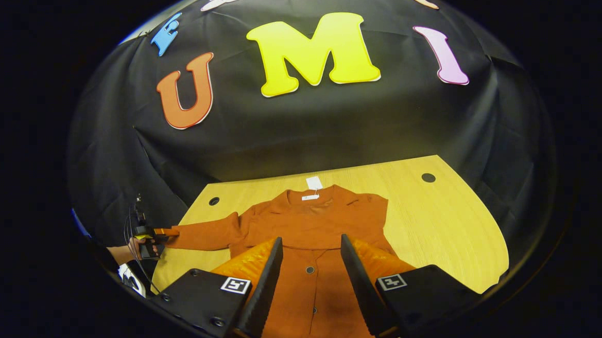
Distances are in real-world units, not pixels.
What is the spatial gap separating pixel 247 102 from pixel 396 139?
53.1cm

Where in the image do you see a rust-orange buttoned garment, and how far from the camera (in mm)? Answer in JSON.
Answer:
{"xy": [314, 222], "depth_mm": 422}

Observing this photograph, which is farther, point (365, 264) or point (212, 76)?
point (212, 76)

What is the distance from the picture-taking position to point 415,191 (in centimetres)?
43.8

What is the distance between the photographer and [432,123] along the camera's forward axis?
444 millimetres

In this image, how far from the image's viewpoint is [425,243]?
0.277 meters

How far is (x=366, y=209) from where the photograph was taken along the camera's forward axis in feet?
1.359

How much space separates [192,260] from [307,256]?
0.390 m

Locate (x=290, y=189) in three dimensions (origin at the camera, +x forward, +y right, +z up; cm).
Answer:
(58.3, -3.7, -8.3)

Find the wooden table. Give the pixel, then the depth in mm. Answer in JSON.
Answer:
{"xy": [443, 217], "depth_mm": 316}

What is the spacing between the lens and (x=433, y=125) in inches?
17.77

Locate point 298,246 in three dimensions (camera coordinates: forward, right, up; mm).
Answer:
(360, -7, -213)

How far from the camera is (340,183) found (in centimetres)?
56.9

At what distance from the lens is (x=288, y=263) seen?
1.053 feet

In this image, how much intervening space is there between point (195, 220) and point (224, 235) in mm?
205

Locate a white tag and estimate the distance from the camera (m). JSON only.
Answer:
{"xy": [314, 182], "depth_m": 0.608}

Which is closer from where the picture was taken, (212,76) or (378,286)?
(378,286)

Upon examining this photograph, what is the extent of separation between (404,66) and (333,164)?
0.487 m

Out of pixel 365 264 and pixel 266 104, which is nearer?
pixel 365 264

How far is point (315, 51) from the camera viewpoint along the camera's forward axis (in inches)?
14.01
